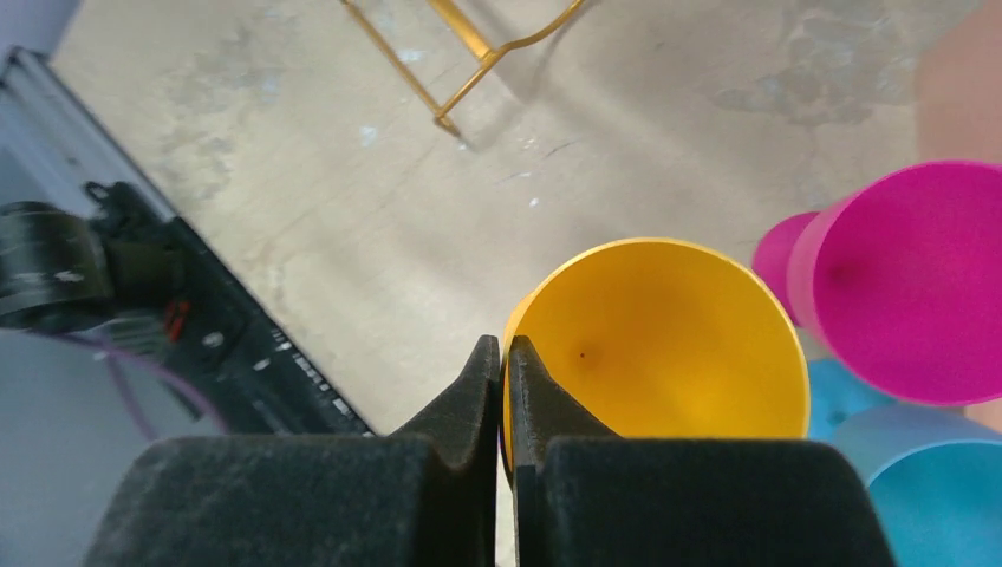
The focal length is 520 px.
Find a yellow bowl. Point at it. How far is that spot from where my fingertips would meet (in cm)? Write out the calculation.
Where the fingertips would meet: pixel (505, 344), depth ~ 15.0 cm
Yellow bowl: pixel (656, 324), depth ~ 17.2 cm
Ahead = object depth - fingertip depth = 17.2 - 15.0 = 2.2 cm
Right of the fingertips ~ 5.0 cm
Down from the fingertips ~ -0.4 cm
Straight-line distance = sqrt(ahead**2 + right**2 + down**2) = sqrt(2.2**2 + 5.0**2 + (-0.4)**2) = 5.5 cm
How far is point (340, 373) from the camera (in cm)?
43.9
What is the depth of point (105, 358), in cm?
50.7
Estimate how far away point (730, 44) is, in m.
0.337
